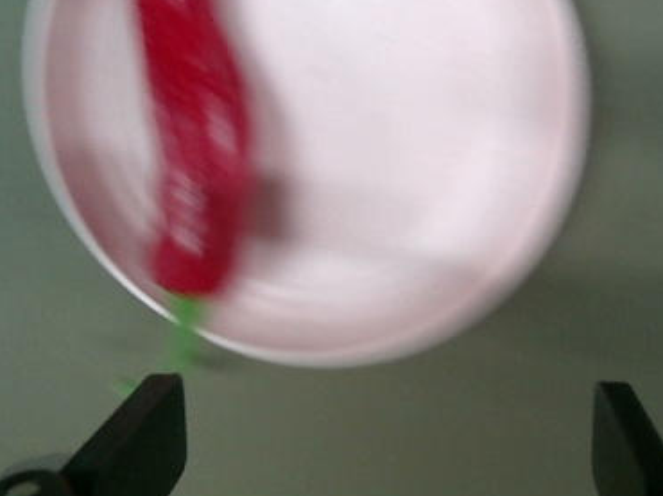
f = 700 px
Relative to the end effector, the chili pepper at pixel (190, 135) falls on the left.
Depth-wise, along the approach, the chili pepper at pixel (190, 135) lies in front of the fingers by 0.090 m.
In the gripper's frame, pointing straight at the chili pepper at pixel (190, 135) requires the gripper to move up.
